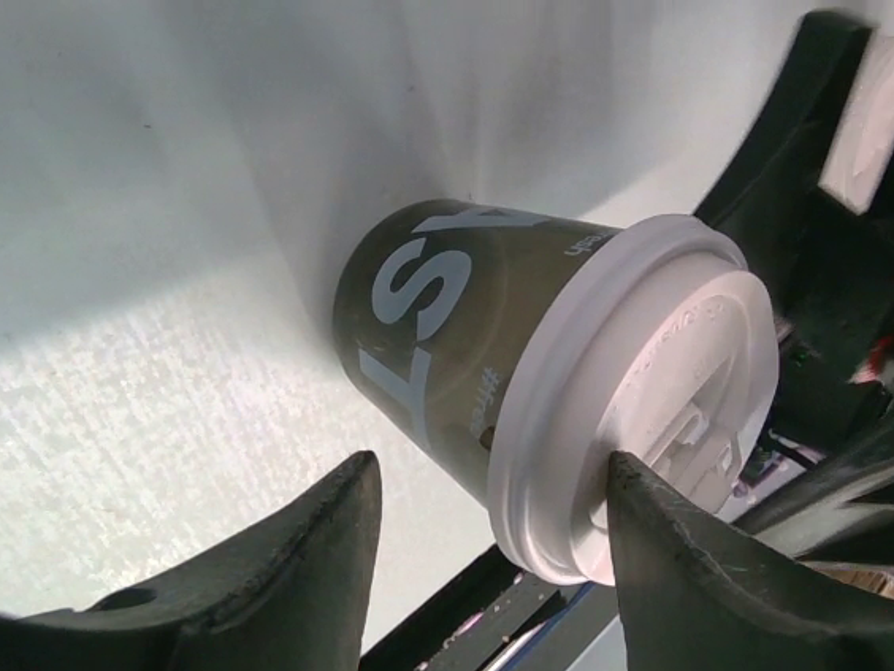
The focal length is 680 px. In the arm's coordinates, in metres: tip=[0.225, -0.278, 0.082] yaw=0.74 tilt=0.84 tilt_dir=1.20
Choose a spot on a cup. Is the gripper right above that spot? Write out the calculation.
Cup: pixel (441, 351)
Where the gripper would land: (481, 458)
Error right in the picture ~ 0.003 m
Error up in the picture ~ 0.019 m
Picture right, in the arm's axes = (cos(yaw), sin(yaw)) = (cos(0.74), sin(0.74)) = (0.738, 0.674)
Picture up, in the arm's axes = (-sin(yaw), cos(yaw)) = (-0.674, 0.738)
Move = error right * picture right + error up * picture up = 0.003 * (0.738, 0.674) + 0.019 * (-0.674, 0.738) = (-0.011, 0.016) m
New position = tip + move = (0.225, -0.278) + (-0.011, 0.016) = (0.214, -0.262) m
Distance to move = sqrt((-0.011)**2 + 0.016**2) = 0.019 m
Lined up (within 0.02 m)? 0.019 < 0.02, so yes
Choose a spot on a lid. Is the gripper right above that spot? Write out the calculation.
Lid: pixel (649, 413)
Where the gripper would land: (481, 458)
Error right in the picture ~ 0.021 m
Error up in the picture ~ 0.014 m
Picture right, in the arm's axes = (cos(yaw), sin(yaw)) = (cos(0.74), sin(0.74)) = (0.738, 0.674)
Picture up, in the arm's axes = (-sin(yaw), cos(yaw)) = (-0.674, 0.738)
Move = error right * picture right + error up * picture up = 0.021 * (0.738, 0.674) + 0.014 * (-0.674, 0.738) = (0.006, 0.024) m
New position = tip + move = (0.225, -0.278) + (0.006, 0.024) = (0.231, -0.254) m
Distance to move = sqrt(0.006**2 + 0.024**2) = 0.025 m
Lined up (within 0.02 m)? 0.025 >= 0.02, so no
